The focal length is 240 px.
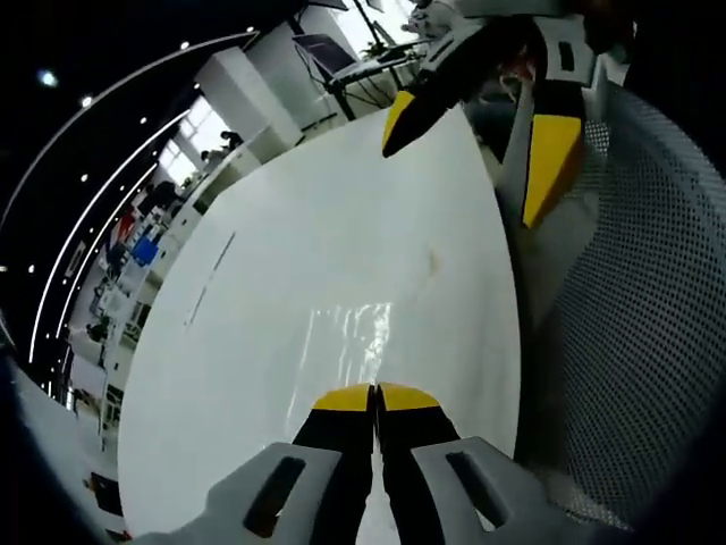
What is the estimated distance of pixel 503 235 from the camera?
21.5 cm

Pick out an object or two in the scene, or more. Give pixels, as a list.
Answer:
- clear resealable bag (352, 335)

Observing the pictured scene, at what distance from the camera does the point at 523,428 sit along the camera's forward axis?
12.2 centimetres

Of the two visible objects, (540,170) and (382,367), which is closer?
(540,170)

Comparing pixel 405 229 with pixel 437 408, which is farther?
pixel 405 229

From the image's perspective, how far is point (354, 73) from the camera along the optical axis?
1.968 ft

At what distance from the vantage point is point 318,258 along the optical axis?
32.3 cm

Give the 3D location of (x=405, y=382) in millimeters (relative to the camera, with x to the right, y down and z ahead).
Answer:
(29, 88, 181)

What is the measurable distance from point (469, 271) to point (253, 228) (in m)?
0.472

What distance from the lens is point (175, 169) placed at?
410.7cm

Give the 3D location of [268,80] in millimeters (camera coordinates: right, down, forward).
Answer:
(-2102, -4010, 3424)

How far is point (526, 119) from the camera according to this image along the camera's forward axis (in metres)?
0.164

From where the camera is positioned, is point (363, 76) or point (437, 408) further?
point (363, 76)

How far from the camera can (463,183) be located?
283 mm

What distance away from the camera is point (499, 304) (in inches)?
7.13

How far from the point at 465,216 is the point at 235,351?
0.353 meters

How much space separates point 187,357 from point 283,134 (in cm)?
458.6

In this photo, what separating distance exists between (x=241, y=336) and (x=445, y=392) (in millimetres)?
285
